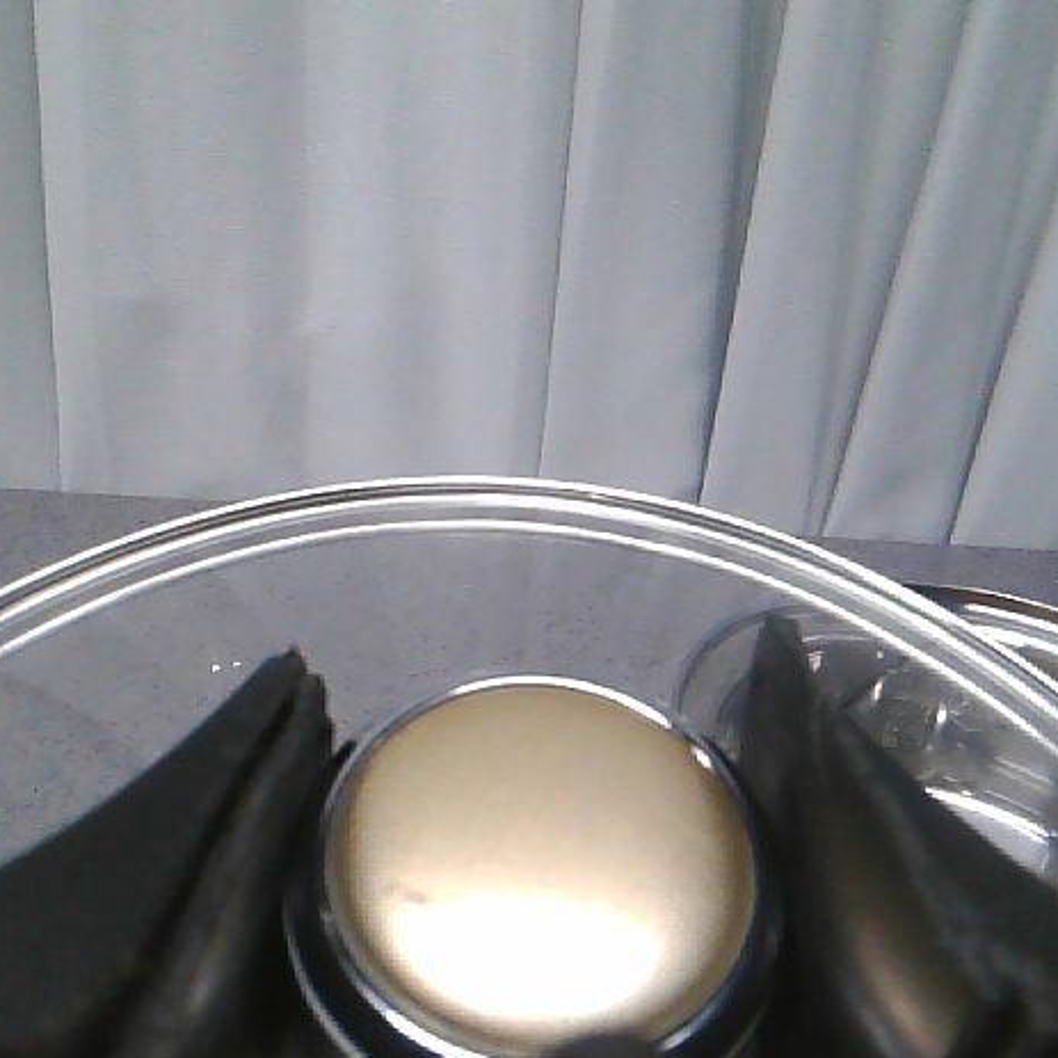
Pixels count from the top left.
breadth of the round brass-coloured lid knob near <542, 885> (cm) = 3.7
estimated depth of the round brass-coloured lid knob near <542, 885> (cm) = 9.4
